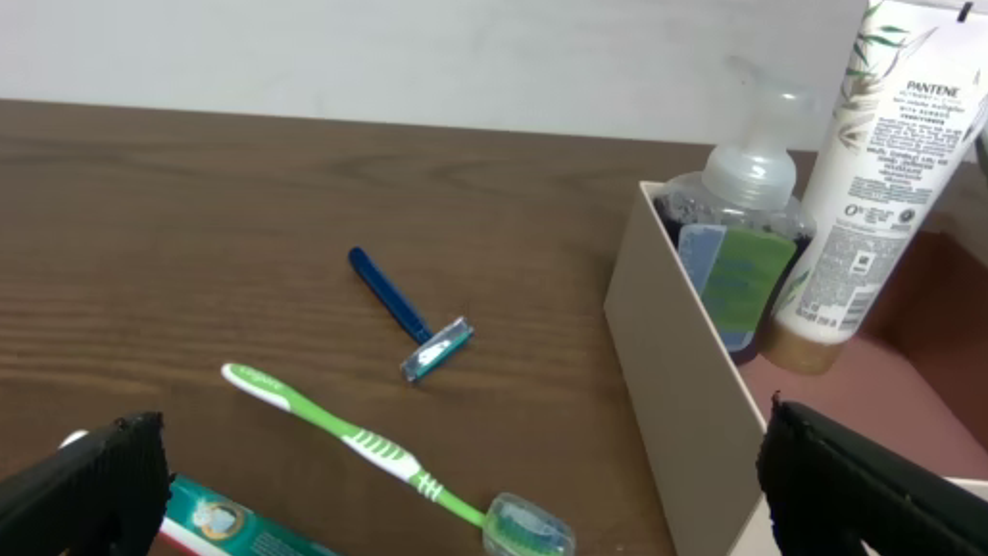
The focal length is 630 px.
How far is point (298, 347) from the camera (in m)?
0.34
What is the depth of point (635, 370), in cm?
32.8
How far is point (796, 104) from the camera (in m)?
0.28
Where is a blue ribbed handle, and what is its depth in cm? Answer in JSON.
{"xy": [385, 291], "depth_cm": 37.6}
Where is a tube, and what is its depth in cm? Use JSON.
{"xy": [944, 45], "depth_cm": 27.7}
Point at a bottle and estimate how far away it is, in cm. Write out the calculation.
Position in the image: (741, 227)
Opposite edges: (672, 180), (806, 247)
Apparent span = sqrt((806 - 672)**2 + (247 - 180)**2) = 150 px
True span ~ 7.3 cm
Depth = focal length * true span / apparent span = 630 * 7.3 / 150 = 30.7 cm
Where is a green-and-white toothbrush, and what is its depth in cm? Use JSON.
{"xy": [527, 535], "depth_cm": 24.0}
